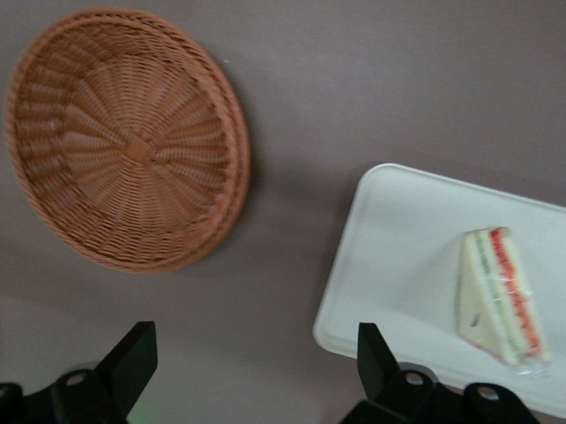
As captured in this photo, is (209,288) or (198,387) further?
(198,387)

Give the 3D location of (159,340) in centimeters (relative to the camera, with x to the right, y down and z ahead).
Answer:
(-19.0, 18.7, 51.5)

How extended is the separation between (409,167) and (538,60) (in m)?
0.163

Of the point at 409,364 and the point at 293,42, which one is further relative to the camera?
the point at 409,364

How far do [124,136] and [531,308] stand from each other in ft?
1.628

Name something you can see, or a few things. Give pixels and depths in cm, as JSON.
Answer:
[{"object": "sandwich", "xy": [498, 297], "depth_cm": 36.4}]

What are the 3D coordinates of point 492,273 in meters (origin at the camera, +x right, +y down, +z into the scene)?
(0.230, 0.063, 0.380)

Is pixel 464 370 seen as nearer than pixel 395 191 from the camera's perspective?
No

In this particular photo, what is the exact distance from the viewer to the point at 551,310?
423 millimetres

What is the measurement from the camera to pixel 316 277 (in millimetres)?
453

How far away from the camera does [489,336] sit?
14.56 inches

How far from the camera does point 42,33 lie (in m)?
0.357

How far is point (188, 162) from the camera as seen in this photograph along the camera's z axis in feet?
1.365

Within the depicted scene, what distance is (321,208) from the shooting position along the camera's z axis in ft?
1.397

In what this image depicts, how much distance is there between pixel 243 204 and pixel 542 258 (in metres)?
0.368

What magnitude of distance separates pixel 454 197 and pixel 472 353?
218 mm

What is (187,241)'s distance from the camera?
424mm

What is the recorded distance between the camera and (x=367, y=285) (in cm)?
44.5
